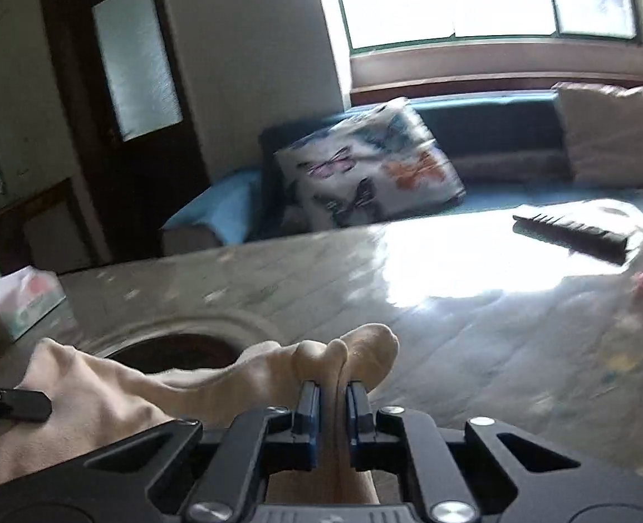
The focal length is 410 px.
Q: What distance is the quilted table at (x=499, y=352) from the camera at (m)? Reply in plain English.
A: Close to 0.29 metres.
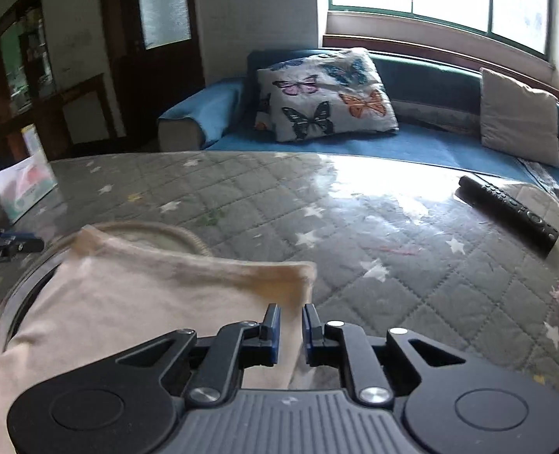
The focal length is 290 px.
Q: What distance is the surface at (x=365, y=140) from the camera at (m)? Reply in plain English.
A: Close to 1.22 metres.
